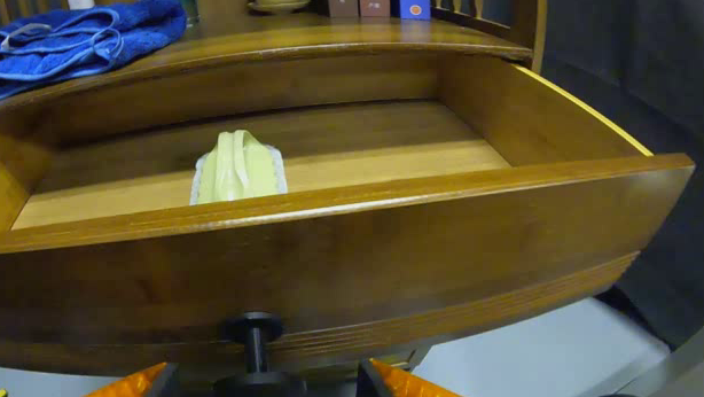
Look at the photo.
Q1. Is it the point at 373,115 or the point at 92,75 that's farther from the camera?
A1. point at 373,115

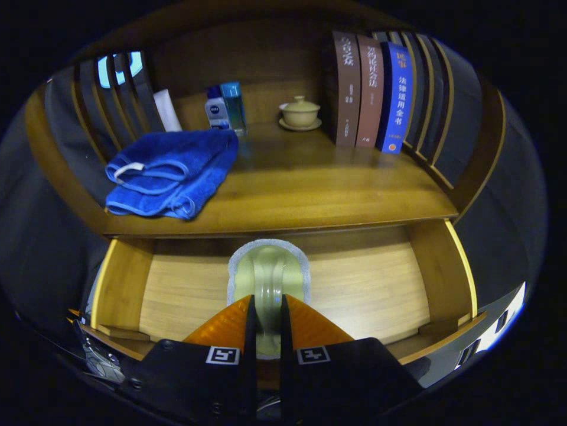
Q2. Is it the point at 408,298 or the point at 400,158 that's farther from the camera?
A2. point at 400,158

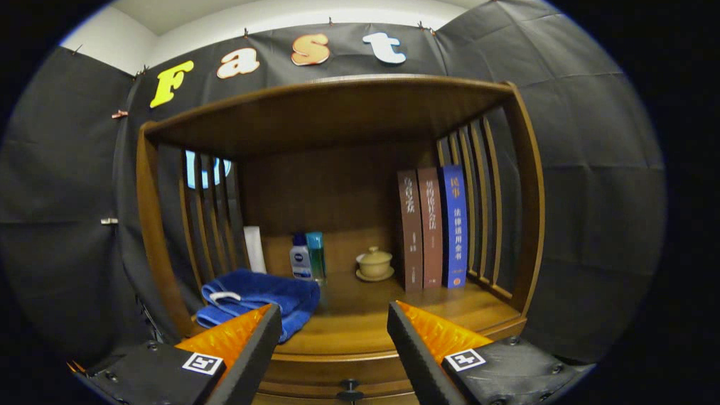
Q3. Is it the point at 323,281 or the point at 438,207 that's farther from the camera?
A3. point at 323,281

